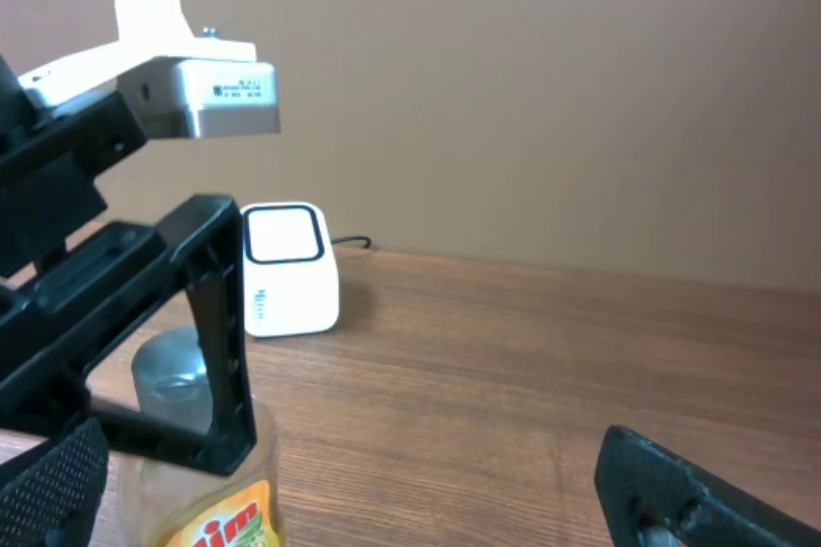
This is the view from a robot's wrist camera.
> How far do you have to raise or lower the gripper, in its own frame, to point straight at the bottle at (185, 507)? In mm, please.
down by 75 millimetres
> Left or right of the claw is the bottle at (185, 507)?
left
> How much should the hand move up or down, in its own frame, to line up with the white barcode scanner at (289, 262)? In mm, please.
down by 122 millimetres
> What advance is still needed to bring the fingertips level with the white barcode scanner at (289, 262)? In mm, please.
353 millimetres
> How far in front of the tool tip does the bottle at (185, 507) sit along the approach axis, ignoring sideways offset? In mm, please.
49 millimetres
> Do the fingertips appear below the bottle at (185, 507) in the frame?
no
